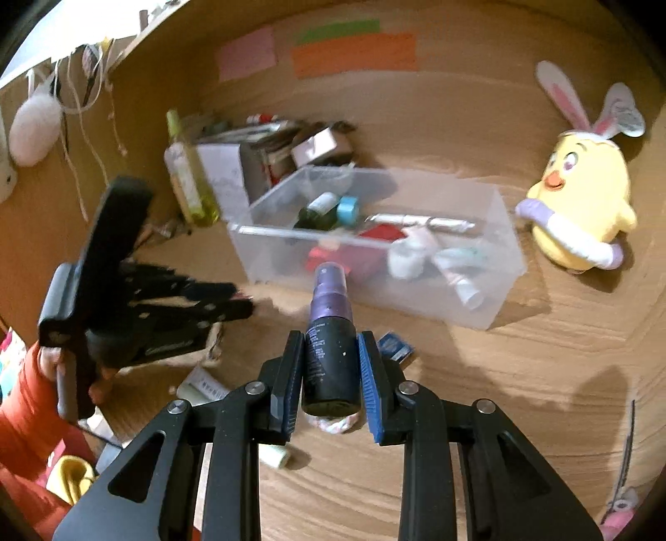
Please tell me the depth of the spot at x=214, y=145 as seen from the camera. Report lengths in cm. 32.3cm
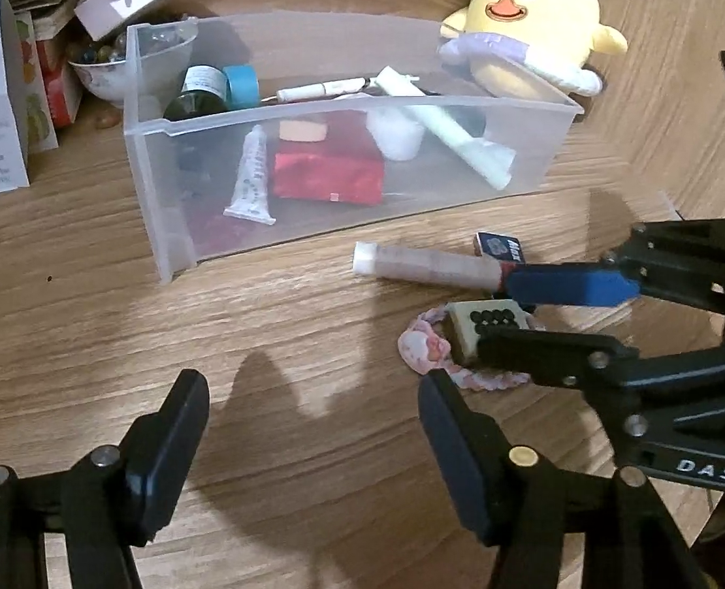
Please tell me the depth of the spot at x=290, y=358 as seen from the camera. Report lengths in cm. 15.6cm
